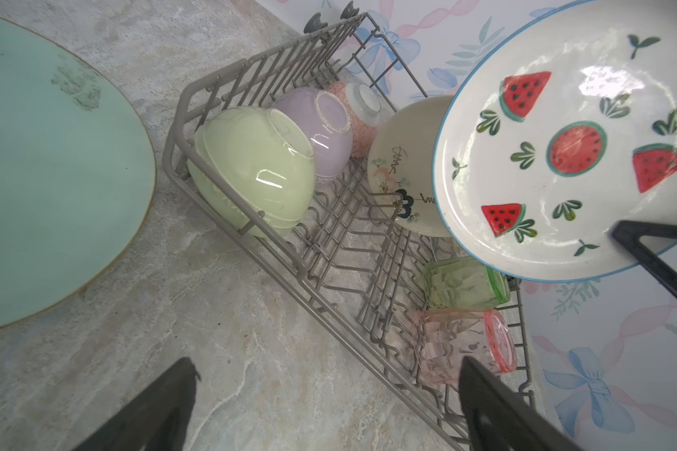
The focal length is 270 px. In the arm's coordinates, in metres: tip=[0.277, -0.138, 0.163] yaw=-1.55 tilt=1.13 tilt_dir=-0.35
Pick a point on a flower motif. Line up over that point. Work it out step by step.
Flower motif: at (404, 204)
Spot straight below the gripper: (197, 382)
Offset right in the picture ≈ 0.251 m
Offset up in the picture ≈ 0.226 m
Picture right, in the arm's axes = (cos(yaw), sin(yaw)) = (cos(-1.55), sin(-1.55)) = (0.021, -1.000)
Picture up, in the arm's axes = (-sin(yaw), cos(yaw)) = (1.000, 0.021)
Move = offset right · picture right + offset up · picture up = 0.251 · (0.021, -1.000) + 0.226 · (1.000, 0.021) = (0.231, -0.246) m
Target = tip + move = (0.277, -0.138) + (0.231, -0.246) = (0.508, -0.384) m
Length of the move = √(0.231² + (-0.246)²) = 0.337 m
Already lined up (within 0.02 m)? 0.337 ≥ 0.02, so no
